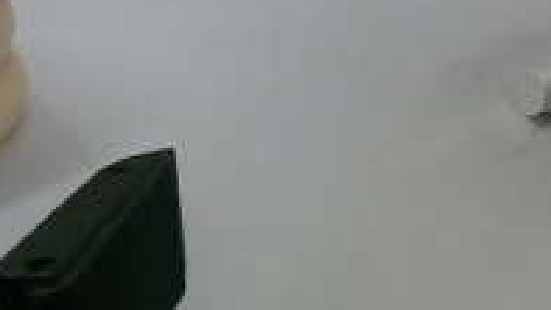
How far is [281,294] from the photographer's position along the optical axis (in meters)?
0.240

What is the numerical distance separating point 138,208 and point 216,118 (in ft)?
0.767

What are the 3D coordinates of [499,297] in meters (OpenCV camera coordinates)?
(0.095, 0.060, 0.247)

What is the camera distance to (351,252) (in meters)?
0.259

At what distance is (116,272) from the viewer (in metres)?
0.077

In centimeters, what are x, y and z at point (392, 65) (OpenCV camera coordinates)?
(7.4, -5.6, 37.2)

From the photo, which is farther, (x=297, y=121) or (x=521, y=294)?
(x=297, y=121)

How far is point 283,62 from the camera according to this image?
1.180ft

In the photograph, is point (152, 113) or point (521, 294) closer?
point (521, 294)

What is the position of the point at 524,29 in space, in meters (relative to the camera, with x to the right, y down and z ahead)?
(0.186, -0.094, 0.430)

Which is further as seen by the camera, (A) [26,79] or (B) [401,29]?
(B) [401,29]

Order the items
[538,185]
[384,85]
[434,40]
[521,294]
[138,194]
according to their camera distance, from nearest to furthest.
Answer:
[138,194] < [521,294] < [538,185] < [384,85] < [434,40]

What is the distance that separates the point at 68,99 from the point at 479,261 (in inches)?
8.34

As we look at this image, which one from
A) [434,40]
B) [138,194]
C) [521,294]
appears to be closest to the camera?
[138,194]

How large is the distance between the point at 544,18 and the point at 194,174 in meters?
0.316

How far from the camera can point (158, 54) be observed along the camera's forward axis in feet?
1.151

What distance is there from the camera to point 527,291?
9.88 inches

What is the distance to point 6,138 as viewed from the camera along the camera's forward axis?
0.947ft

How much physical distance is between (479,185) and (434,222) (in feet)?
0.129

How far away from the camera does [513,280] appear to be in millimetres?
254

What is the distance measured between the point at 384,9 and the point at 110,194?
0.371 metres

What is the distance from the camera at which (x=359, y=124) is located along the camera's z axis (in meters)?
0.324

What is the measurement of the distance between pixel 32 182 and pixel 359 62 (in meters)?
0.194
